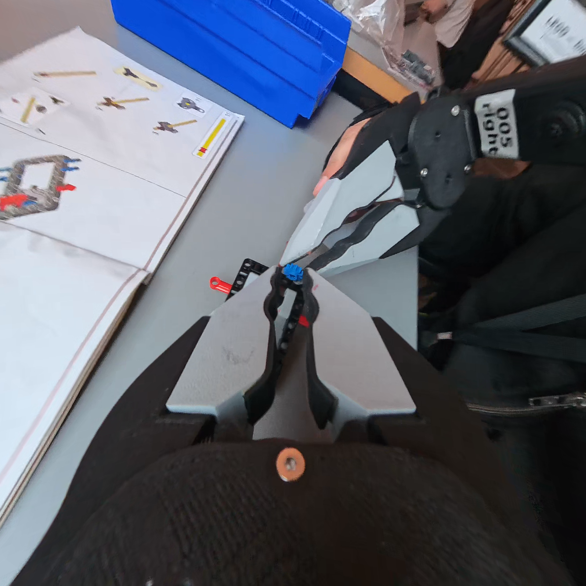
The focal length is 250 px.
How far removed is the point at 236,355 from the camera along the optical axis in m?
0.08

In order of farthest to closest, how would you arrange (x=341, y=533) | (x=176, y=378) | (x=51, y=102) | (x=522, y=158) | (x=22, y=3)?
(x=22, y=3), (x=51, y=102), (x=522, y=158), (x=176, y=378), (x=341, y=533)

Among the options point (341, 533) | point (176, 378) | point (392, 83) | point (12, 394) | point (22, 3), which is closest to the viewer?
point (341, 533)

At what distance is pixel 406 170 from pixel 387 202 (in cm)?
2.4

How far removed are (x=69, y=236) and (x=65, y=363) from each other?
9.2 centimetres

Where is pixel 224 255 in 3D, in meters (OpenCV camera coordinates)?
(-0.061, -0.033, 0.216)

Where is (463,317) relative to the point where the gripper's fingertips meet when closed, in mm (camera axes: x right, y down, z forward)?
(181, 41, 108)

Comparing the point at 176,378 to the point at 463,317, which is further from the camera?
the point at 463,317

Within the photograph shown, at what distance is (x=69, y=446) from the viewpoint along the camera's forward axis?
126mm

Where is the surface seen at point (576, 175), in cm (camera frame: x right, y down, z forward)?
(29.3, -12.1, 25.4)

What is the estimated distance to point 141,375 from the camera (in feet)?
0.24

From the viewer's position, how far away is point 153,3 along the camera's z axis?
0.30 meters

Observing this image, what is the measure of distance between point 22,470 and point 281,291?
16.5cm

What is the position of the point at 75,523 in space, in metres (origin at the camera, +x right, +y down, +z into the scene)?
(-0.040, 0.042, 0.045)

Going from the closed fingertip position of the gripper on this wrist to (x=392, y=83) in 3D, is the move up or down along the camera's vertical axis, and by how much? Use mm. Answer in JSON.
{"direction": "up", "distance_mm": 380}

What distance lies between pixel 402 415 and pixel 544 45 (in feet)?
2.68

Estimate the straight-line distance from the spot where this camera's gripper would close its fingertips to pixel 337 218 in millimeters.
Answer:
43

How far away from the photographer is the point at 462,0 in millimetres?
1993

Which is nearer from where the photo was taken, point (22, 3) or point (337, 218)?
point (337, 218)

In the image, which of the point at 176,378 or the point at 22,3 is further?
the point at 22,3

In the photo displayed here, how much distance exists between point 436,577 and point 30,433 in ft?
0.56

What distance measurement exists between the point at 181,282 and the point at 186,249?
3.2 cm

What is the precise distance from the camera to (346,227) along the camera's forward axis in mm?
218

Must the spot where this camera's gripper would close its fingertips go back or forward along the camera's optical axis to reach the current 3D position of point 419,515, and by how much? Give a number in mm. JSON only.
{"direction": "back", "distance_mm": 109}

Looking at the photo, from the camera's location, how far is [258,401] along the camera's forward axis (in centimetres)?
7.2

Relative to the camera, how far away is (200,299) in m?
0.19

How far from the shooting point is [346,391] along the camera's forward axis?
0.223ft
